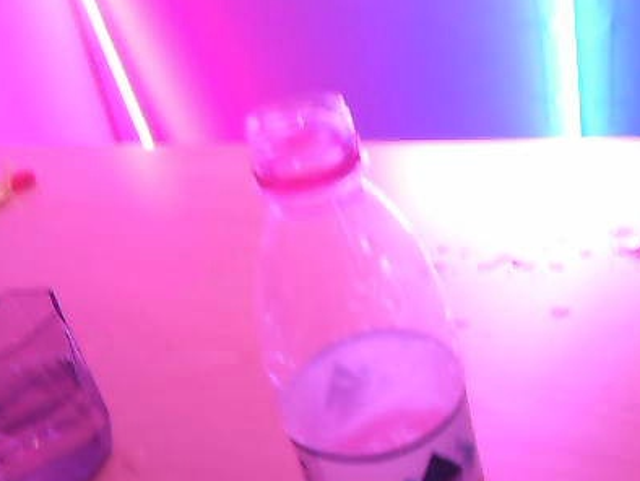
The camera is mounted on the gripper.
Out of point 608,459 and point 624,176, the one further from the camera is point 624,176.
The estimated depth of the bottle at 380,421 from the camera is 22.5 centimetres.
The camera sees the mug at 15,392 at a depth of 40.4 centimetres.
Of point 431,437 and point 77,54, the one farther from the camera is point 77,54.
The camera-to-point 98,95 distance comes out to 256.4 centimetres.
